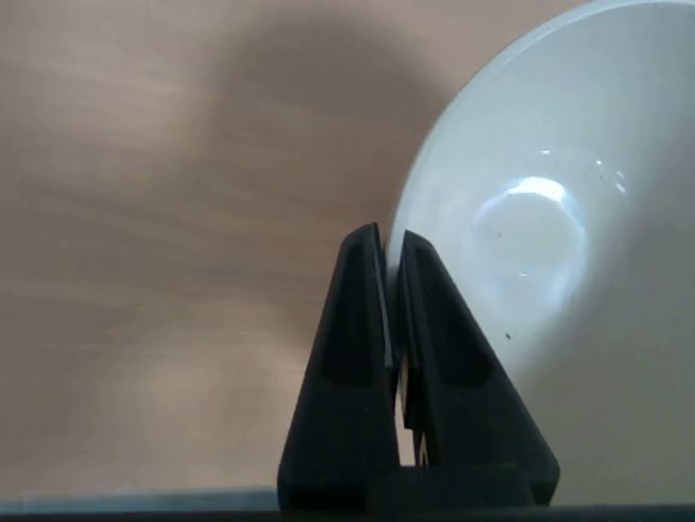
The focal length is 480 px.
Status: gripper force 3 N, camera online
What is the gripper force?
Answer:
3 N
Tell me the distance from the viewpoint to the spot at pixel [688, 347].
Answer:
15.3 centimetres
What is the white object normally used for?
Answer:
holding food
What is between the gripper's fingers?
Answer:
the bowl's rim
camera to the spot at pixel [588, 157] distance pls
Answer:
15.6 centimetres
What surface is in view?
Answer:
It is a light brown, wood-look surface.
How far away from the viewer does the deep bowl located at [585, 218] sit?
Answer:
16.7 centimetres
